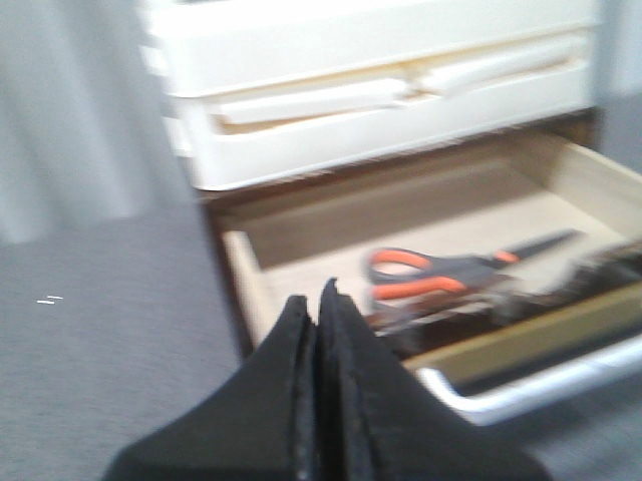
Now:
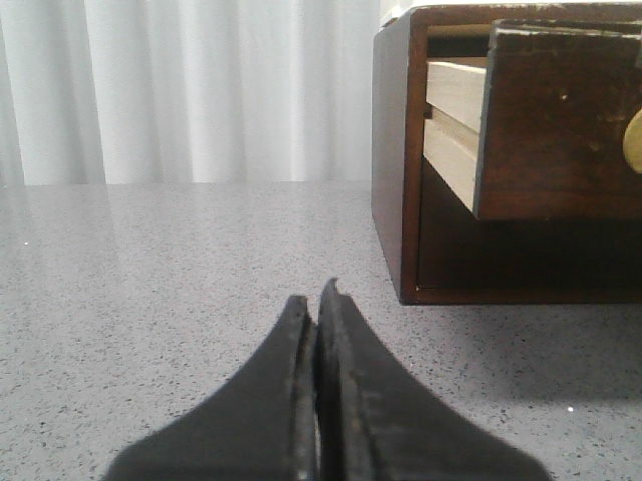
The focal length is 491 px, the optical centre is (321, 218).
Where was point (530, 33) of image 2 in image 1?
hidden
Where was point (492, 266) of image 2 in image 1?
hidden
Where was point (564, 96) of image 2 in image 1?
hidden
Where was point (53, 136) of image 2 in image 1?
out of view
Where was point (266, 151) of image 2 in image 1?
[84, 196]
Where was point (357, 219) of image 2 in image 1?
[198, 278]
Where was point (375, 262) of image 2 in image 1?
[221, 348]
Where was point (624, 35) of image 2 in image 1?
hidden
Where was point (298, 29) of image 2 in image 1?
[84, 68]
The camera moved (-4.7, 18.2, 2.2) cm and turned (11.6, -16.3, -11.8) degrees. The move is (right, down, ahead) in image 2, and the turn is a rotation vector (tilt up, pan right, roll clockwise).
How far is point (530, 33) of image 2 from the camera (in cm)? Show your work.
Match in image 1: hidden, so can't triangulate
Estimated depth ≈ 18.6 cm
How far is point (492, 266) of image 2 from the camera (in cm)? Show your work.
Match in image 1: hidden, so can't triangulate
Estimated depth ≈ 35.9 cm
